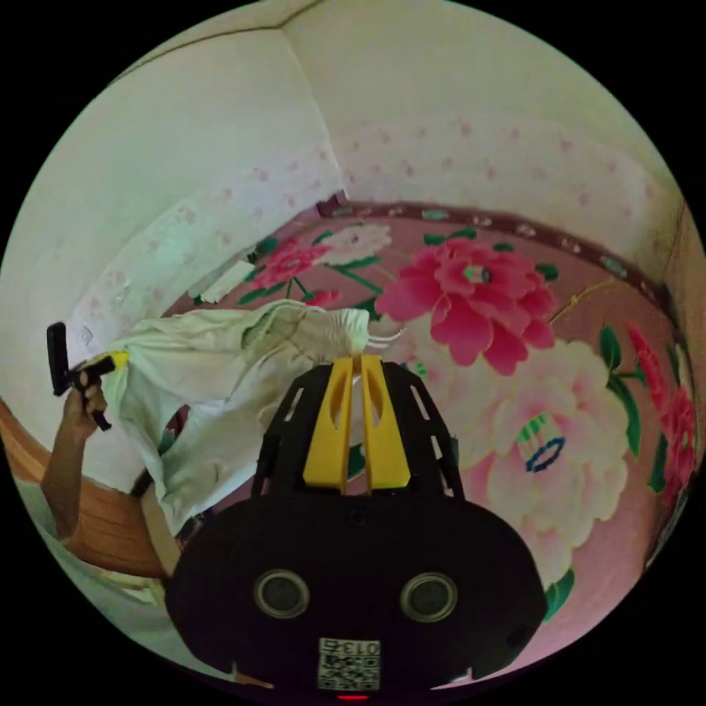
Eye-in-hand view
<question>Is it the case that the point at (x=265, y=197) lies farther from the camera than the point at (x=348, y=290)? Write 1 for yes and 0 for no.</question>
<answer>1</answer>
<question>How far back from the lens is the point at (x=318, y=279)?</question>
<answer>86.3 cm</answer>
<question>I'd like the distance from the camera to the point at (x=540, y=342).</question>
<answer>42.3 cm</answer>
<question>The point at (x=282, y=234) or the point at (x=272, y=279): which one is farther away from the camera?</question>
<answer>The point at (x=282, y=234)</answer>
